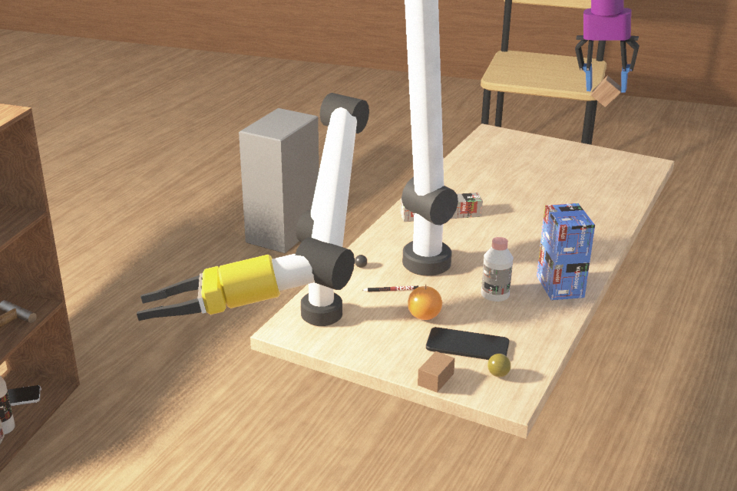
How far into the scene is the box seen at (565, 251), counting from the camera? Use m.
approximately 1.78m
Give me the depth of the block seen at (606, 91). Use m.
approximately 2.10m
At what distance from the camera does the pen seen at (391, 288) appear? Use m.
approximately 1.85m
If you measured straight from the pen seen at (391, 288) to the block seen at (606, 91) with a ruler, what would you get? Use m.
approximately 0.70m
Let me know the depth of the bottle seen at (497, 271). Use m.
approximately 1.79m
